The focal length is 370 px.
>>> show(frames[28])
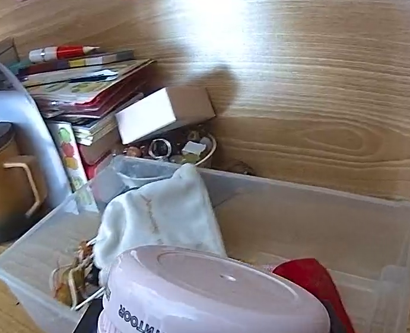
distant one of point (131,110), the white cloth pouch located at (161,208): point (131,110)
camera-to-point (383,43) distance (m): 0.283
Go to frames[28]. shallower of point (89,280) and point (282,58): point (89,280)
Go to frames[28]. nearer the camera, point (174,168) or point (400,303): point (400,303)
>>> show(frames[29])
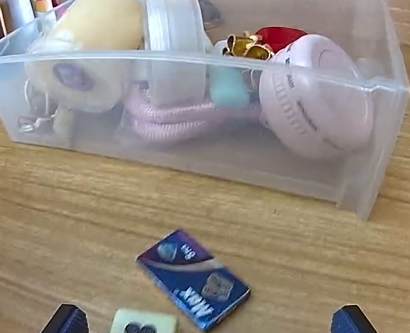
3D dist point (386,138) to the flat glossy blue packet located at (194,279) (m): 0.102
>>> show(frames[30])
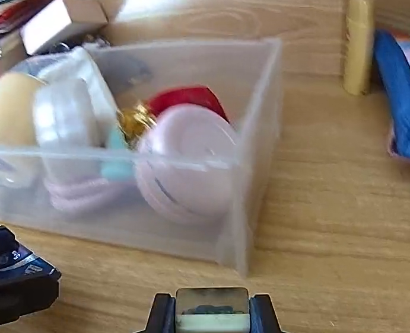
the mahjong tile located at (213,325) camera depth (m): 0.107
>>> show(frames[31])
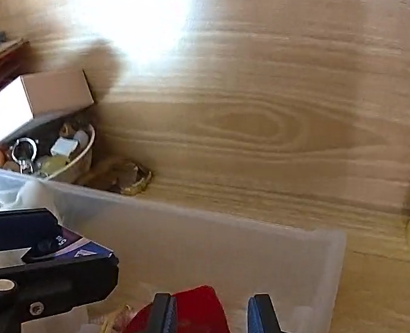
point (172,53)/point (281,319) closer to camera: point (281,319)
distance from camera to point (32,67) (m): 0.314
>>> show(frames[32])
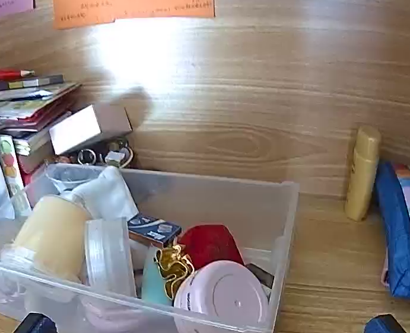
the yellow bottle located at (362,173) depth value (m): 0.359
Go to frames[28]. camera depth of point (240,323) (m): 0.069
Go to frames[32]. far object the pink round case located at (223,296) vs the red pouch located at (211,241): red pouch
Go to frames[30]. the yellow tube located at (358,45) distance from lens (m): 0.314
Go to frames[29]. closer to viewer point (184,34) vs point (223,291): point (223,291)
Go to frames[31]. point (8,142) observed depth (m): 0.274
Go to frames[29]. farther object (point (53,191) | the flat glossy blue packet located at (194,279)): point (53,191)
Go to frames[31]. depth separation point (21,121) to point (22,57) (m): 0.057
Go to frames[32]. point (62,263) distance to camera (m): 0.246
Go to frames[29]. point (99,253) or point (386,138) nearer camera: point (386,138)
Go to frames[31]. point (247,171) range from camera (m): 0.302
